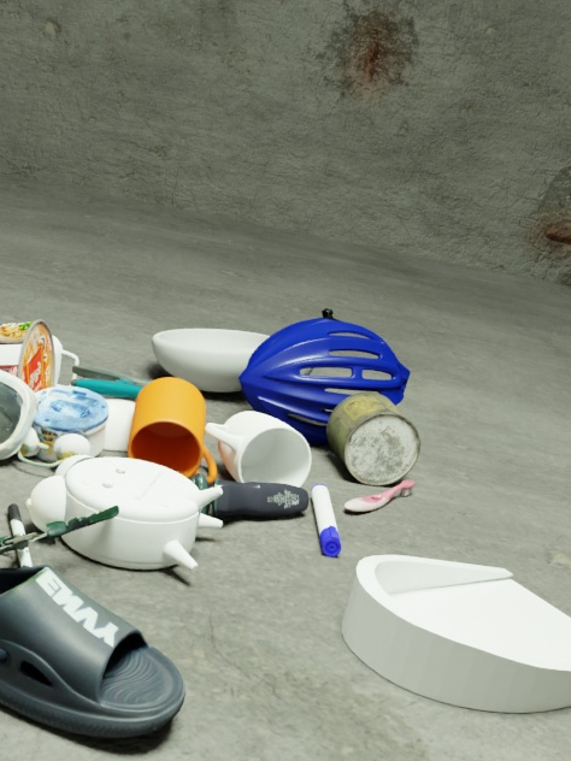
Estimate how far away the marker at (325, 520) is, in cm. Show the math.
Opposite edges: (318, 484), (333, 557)
Physical span across the line of sight ≈ 7.6 cm
Apparent span = √((333 - 318)² + (557 - 484)²) = 75 px
Focal length ≈ 1110 px
Distance = focal length · physical span / apparent span = 1110 · 7.6 / 75 = 112.5 cm
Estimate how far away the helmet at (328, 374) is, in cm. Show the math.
Opposite edges: (255, 410), (382, 338)
Physical span across the line of sight ≈ 18.5 cm
Apparent span = √((382 - 255)² + (410 - 338)²) = 146 px
Distance = focal length · physical span / apparent span = 1110 · 18.5 / 146 = 140.7 cm
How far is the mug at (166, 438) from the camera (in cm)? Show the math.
Opposite edges: (177, 377), (178, 472)
Physical span across the line of sight ≈ 10.1 cm
Apparent span = √((178 - 177)² + (472 - 377)²) = 95 px
Distance = focal length · physical span / apparent span = 1110 · 10.1 / 95 = 118.0 cm
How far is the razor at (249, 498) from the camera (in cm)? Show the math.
Opposite edges: (205, 506), (308, 506)
Physical span across the line of sight ≈ 10.2 cm
Apparent span = 308 - 205 = 103 px
Distance = focal length · physical span / apparent span = 1110 · 10.2 / 103 = 109.9 cm
